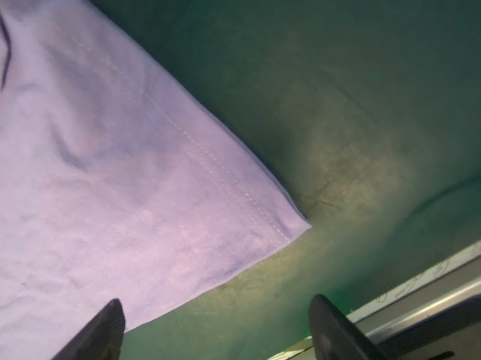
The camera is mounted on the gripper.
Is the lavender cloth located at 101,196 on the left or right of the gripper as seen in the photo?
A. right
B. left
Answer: B
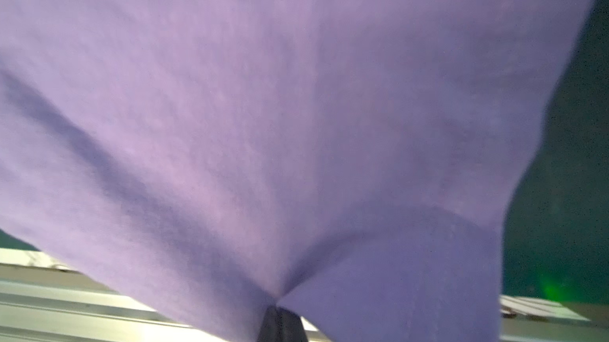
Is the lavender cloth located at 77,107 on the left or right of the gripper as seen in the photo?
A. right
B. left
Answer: B
